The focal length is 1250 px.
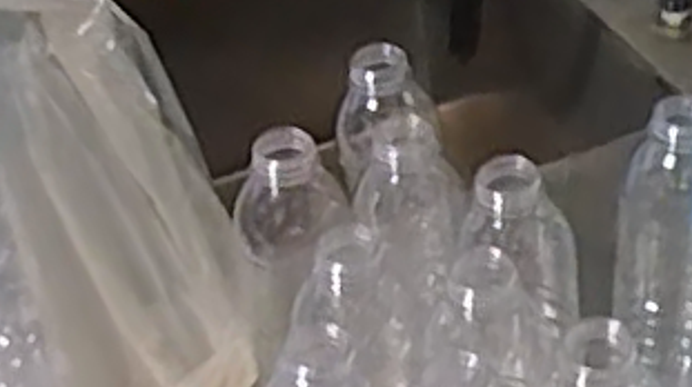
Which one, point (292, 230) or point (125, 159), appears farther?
point (125, 159)

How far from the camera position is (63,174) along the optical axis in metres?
0.846

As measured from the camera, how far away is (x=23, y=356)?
0.826 m

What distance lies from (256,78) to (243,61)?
24mm

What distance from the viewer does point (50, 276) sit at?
2.713 ft

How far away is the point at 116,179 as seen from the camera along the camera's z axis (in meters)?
0.816

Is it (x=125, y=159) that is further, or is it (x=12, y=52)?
(x=12, y=52)

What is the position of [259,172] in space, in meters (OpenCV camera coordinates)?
(-0.042, -0.010, 0.609)

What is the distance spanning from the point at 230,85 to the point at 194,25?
0.074m

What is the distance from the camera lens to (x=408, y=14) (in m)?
1.365

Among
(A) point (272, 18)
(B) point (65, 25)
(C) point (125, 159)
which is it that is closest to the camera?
(C) point (125, 159)

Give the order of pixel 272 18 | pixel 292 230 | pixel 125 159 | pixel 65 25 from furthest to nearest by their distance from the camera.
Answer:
1. pixel 272 18
2. pixel 65 25
3. pixel 125 159
4. pixel 292 230

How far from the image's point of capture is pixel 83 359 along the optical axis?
78.1cm

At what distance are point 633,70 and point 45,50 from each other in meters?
0.454

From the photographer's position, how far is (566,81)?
1127mm

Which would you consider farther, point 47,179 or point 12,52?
point 12,52

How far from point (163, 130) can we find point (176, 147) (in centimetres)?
1.6

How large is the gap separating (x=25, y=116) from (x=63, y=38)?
6.3 centimetres

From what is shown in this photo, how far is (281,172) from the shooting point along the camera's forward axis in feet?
1.984

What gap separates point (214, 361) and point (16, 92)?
329mm

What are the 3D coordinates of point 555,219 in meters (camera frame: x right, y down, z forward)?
(0.099, 0.012, 0.588)

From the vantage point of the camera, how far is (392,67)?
64.6 cm

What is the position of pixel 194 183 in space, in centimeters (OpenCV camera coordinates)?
(-9.3, -0.6, 77.7)
